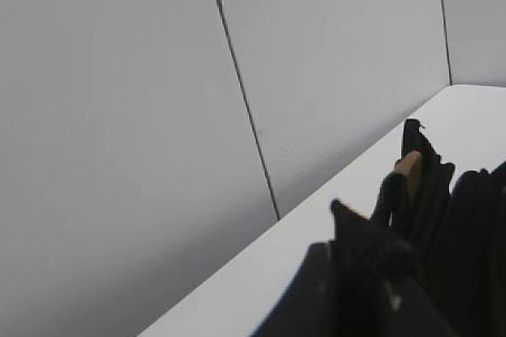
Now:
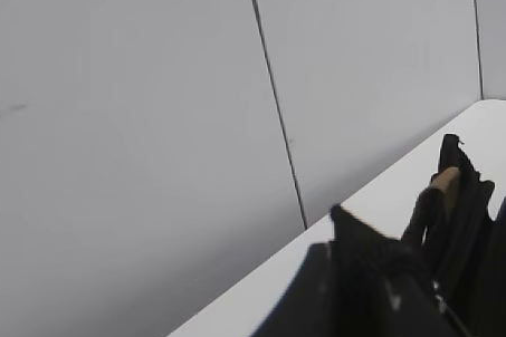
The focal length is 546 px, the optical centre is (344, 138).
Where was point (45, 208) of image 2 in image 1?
out of view
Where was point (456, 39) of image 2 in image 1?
[422, 24]
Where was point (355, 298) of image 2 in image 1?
on the gripper
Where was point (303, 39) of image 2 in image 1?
[268, 25]
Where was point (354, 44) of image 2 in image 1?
[321, 29]
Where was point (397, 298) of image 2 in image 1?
on the gripper
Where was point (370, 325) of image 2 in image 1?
on the gripper
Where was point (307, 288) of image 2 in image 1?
on the gripper
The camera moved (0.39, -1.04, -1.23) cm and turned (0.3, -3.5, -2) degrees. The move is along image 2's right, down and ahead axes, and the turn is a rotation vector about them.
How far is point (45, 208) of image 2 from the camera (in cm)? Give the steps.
Same point in image 1: out of view, so can't triangulate
Estimated depth ≈ 45.7 cm
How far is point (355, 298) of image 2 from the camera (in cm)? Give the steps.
Same point in image 1: it moves with the camera, so can't triangulate
Estimated depth ≈ 9.8 cm
